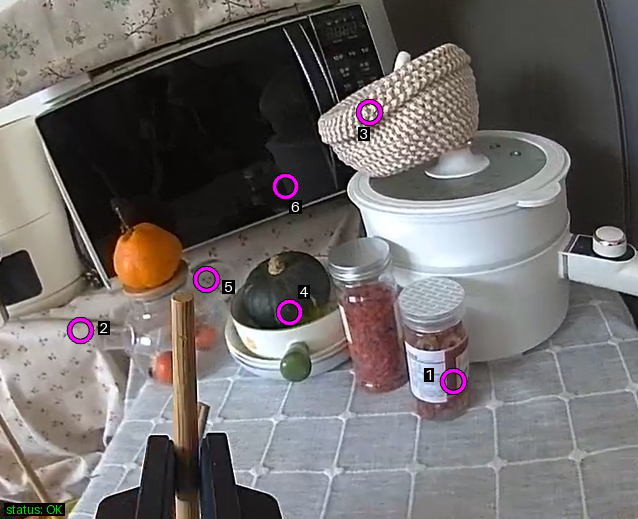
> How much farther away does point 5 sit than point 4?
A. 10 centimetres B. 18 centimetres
A
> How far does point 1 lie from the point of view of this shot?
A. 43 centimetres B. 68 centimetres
A
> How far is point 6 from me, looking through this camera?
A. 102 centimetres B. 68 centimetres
B
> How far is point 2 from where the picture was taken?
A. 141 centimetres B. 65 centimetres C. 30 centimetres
B
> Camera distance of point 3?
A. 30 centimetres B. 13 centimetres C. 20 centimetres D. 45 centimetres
D
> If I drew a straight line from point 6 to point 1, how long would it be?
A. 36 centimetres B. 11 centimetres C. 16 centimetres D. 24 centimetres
A
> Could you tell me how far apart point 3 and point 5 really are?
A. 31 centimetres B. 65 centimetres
A
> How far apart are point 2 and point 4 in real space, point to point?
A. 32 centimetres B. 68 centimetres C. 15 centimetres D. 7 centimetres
A
